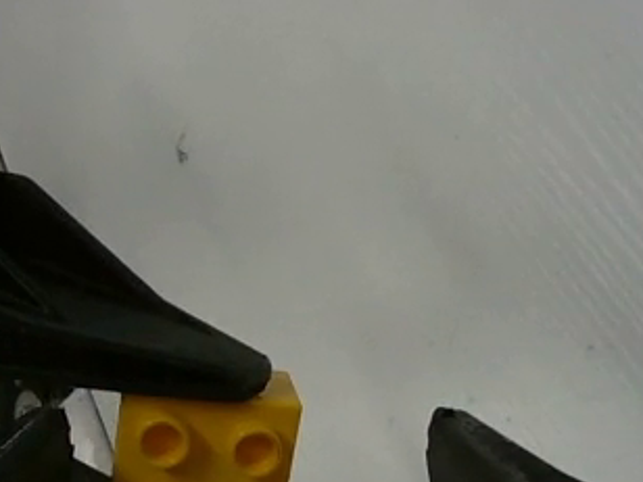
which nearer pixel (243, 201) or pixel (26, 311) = pixel (26, 311)
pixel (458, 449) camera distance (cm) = 12.6
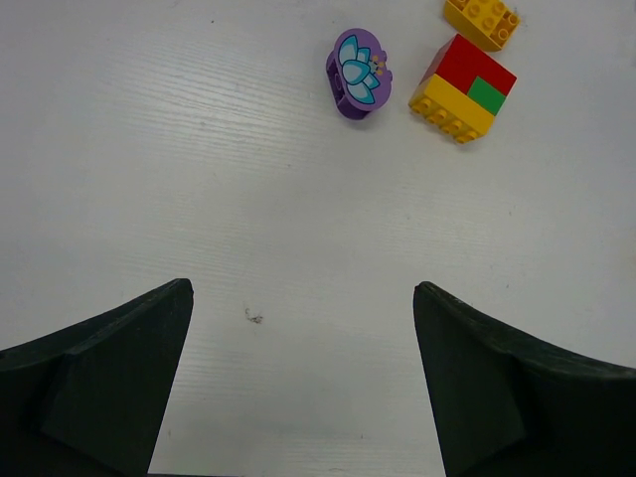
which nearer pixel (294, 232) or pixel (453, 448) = pixel (453, 448)
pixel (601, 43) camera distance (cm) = 36.3
